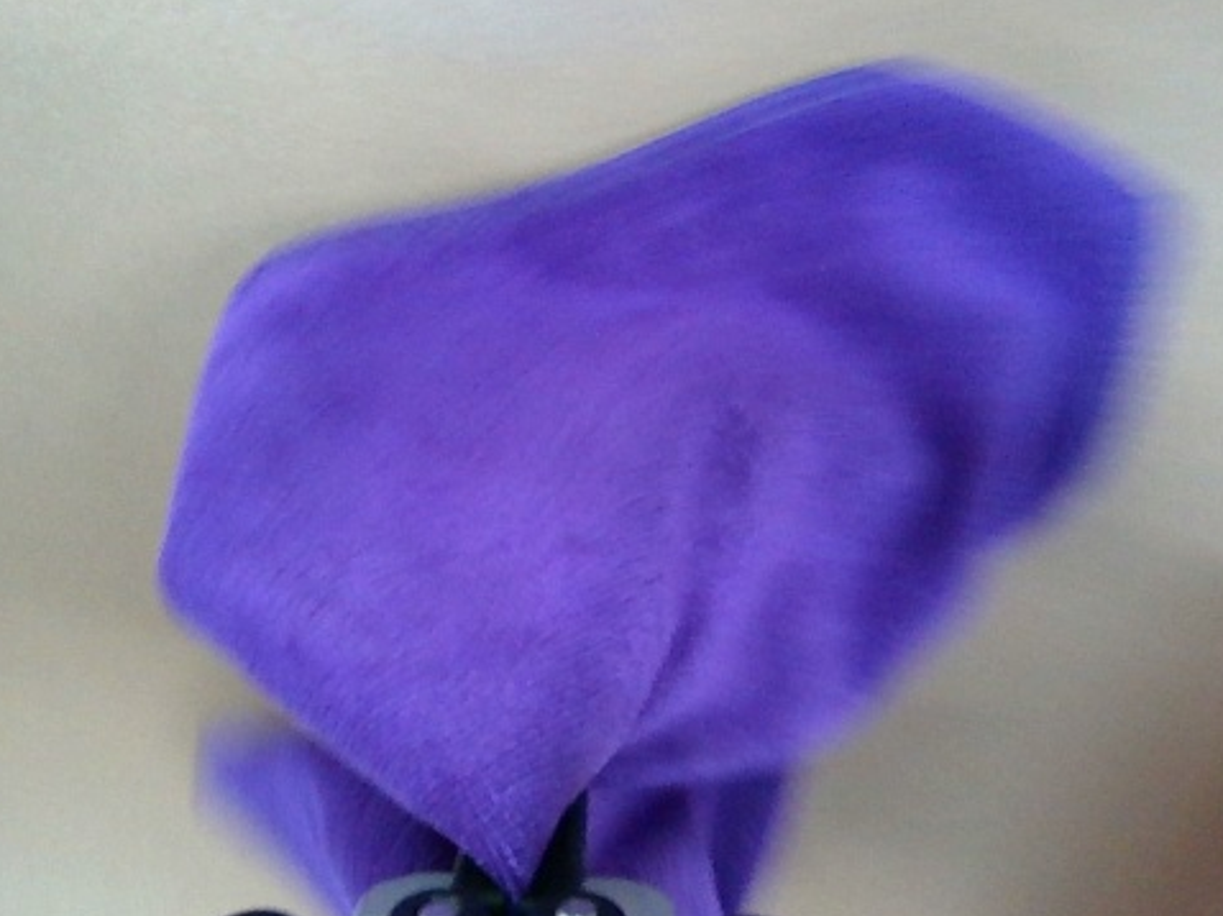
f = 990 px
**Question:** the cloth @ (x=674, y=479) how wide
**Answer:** ~18.2cm

